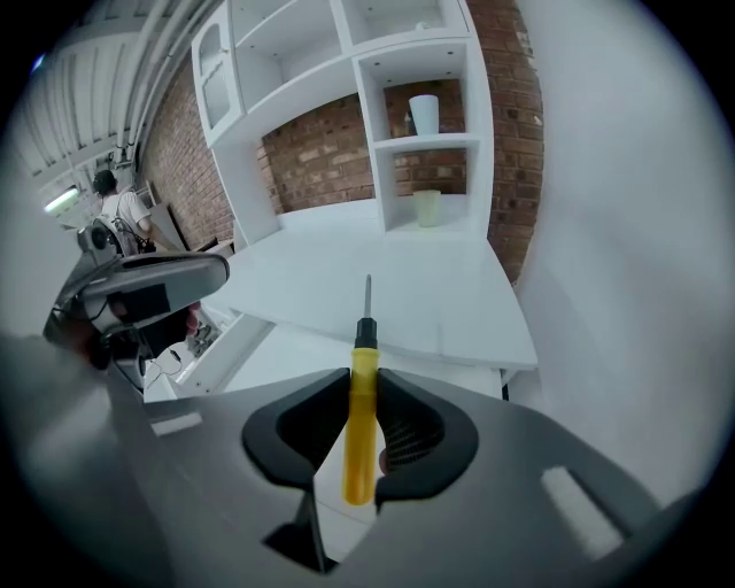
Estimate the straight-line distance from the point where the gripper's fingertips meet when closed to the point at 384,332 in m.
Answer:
0.130

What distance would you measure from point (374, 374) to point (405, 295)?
7.58 inches

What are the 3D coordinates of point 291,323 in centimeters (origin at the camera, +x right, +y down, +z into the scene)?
(-13.2, 6.0, 28.0)

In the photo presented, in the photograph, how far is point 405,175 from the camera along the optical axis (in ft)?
2.132

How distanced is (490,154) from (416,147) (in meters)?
0.231

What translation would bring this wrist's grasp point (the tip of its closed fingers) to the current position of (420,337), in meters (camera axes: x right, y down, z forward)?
(0.076, 0.011, 0.109)

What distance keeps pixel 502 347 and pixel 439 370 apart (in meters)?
0.148

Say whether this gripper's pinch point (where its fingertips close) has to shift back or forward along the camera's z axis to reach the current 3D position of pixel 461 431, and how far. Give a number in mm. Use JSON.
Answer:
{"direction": "back", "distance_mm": 64}

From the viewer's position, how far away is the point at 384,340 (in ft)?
0.730

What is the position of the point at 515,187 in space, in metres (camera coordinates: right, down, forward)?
(0.593, -0.406, 0.517)

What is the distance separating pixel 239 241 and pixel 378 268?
128.6cm

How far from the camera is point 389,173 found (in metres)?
0.518

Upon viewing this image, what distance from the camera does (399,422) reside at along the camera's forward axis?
0.250 ft

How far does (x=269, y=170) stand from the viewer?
80.6 cm

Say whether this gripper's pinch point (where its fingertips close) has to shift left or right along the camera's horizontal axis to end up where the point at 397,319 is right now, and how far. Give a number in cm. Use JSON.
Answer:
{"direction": "right", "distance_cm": 5.0}

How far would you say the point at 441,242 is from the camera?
426 millimetres

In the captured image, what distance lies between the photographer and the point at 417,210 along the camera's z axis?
476 millimetres

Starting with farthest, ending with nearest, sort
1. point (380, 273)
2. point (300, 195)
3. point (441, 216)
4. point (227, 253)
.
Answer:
point (227, 253), point (300, 195), point (441, 216), point (380, 273)

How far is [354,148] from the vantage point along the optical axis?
63.6cm

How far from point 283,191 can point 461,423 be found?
45.18 inches

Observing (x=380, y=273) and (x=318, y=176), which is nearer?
(x=380, y=273)

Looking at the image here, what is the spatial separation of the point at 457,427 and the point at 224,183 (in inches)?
40.24

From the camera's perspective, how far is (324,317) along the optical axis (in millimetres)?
277

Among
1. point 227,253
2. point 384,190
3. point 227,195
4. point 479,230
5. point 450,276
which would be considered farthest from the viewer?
point 227,253

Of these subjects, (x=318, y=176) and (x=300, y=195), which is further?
(x=300, y=195)

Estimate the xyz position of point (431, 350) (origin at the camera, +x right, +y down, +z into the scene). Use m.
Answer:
(0.076, 0.076, 0.197)

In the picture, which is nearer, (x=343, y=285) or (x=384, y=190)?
(x=343, y=285)
